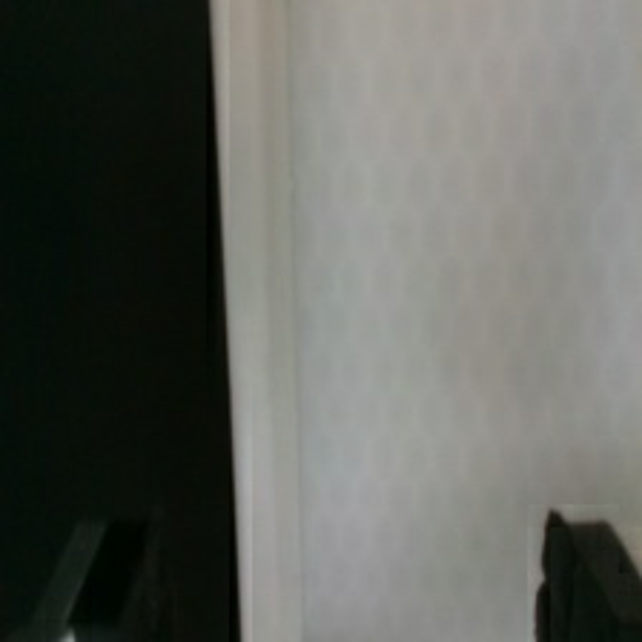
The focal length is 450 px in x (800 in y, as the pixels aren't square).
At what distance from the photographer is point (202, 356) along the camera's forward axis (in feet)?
0.362

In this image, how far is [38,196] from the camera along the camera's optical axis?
108 millimetres

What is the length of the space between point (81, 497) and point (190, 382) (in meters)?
0.036

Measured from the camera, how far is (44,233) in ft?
0.359

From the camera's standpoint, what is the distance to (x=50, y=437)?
0.117 metres

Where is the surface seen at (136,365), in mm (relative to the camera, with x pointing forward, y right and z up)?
(112, -47, -7)

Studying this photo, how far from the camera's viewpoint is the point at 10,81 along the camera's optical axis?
10.5cm

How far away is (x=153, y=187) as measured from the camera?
0.105 meters

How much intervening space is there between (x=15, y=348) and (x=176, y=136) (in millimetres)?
53

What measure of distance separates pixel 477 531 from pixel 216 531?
65mm

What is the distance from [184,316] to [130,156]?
0.079 feet

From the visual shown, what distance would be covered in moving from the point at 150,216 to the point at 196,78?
21 millimetres

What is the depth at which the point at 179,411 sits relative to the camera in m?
0.113

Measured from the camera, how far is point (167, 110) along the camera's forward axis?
0.337 feet

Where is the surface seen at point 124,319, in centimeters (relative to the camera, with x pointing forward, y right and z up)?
(11.1, -4.9, 0.0)

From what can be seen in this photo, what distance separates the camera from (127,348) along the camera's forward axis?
11.2cm

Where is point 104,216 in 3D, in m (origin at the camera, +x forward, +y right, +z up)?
(0.107, -0.052, 0.013)

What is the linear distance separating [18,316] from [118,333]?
0.026 metres
